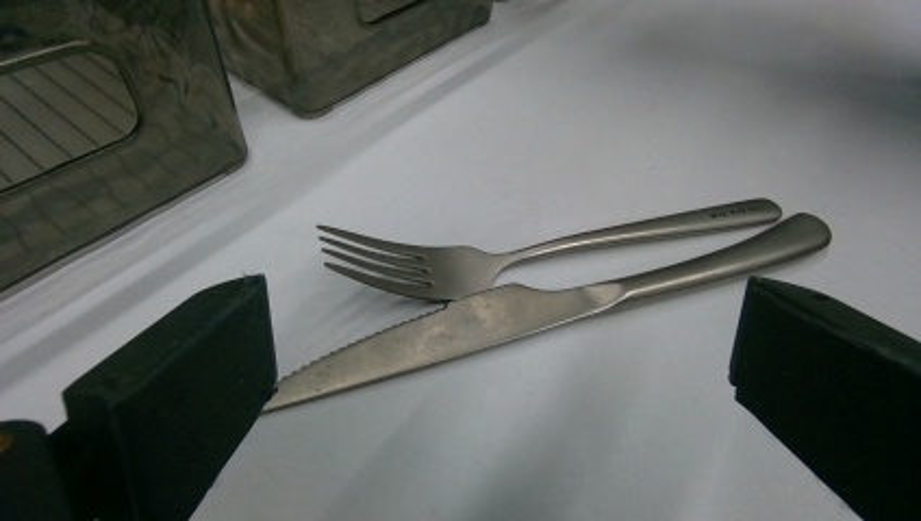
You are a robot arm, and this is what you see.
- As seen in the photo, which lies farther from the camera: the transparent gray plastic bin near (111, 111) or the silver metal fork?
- The transparent gray plastic bin
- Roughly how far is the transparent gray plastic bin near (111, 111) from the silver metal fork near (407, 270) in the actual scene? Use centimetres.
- 15.8 centimetres
